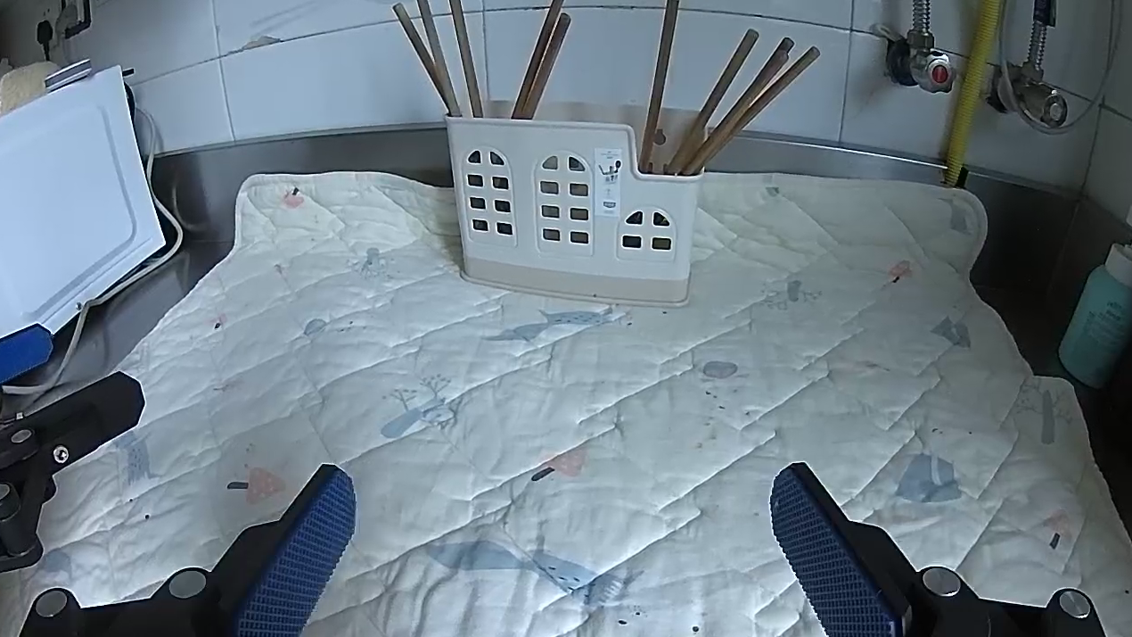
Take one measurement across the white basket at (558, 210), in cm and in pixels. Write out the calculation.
True size ≈ 18.6 cm
Opposite edges: (456, 192), (696, 210)
Apparent size = √((696 − 456)² + (210 − 192)²) = 241 px
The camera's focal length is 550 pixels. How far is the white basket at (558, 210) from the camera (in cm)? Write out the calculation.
Depth = focal length × true size ÷ apparent size = 550 × 18.6 ÷ 241 = 42.4 cm
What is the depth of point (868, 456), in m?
0.279
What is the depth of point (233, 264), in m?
0.515
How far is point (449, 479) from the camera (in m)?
0.283
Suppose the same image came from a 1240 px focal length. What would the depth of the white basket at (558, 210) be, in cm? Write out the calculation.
Depth = focal length × true size ÷ apparent size = 1240 × 18.6 ÷ 241 = 95.7 cm
